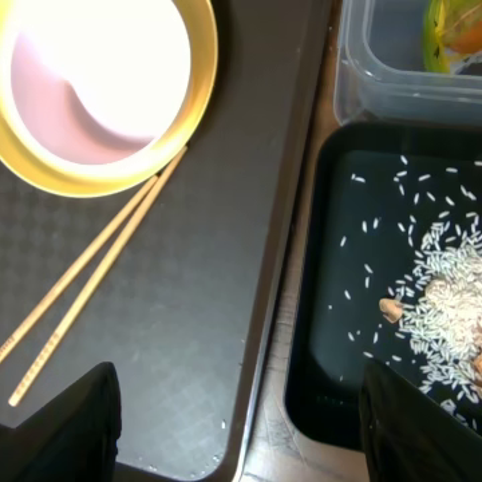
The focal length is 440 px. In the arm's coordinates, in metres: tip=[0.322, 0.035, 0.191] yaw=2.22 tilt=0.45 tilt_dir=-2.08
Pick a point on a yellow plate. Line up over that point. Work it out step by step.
Yellow plate: at (72, 185)
Where the gripper would land: (290, 286)
Offset right in the image ~ -0.151 m
Offset up in the image ~ 0.069 m
Image right, in the arm's axes = (cos(yaw), sin(yaw)) = (cos(2.22), sin(2.22)) = (-0.605, 0.797)
Image up, in the arm's axes = (-sin(yaw), cos(yaw)) = (-0.797, -0.605)
Move = offset right * image right + offset up * image up = -0.151 * (-0.605, 0.797) + 0.069 * (-0.797, -0.605) = (0.036, -0.162) m
Goal = tip + move = (0.322, 0.035) + (0.036, -0.162) = (0.358, -0.127) m
Length of the move = sqrt(0.036**2 + (-0.162)**2) = 0.166 m
Already lined up (within 0.02 m)? 0.166 >= 0.02, so no
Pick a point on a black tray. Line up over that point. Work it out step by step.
Black tray: at (174, 320)
Where the gripper would land: (290, 286)
Offset right in the image ~ -0.083 m
Offset up in the image ~ -0.026 m
Image right, in the arm's axes = (cos(yaw), sin(yaw)) = (cos(2.22), sin(2.22)) = (-0.605, 0.797)
Image up, in the arm's axes = (-sin(yaw), cos(yaw)) = (-0.797, -0.605)
Move = offset right * image right + offset up * image up = -0.083 * (-0.605, 0.797) + (-0.026) * (-0.797, -0.605) = (0.071, -0.050) m
Goal = tip + move = (0.322, 0.035) + (0.071, -0.050) = (0.393, -0.015) m
Length of the move = sqrt(0.071**2 + (-0.050)**2) = 0.087 m
Already lined up (within 0.02 m)? 0.087 >= 0.02, so no
